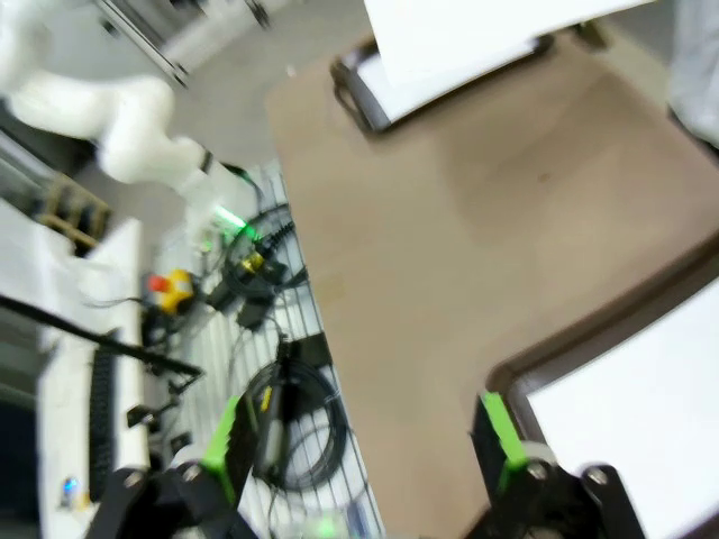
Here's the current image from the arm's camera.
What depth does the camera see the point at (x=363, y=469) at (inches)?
~23 inches.
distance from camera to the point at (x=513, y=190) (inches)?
~20 inches.
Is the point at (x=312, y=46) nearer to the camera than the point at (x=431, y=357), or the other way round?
The point at (x=431, y=357).
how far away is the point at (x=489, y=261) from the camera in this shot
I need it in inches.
~19 inches.
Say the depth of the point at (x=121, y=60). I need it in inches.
~130 inches.
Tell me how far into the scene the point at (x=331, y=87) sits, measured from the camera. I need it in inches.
~31 inches.
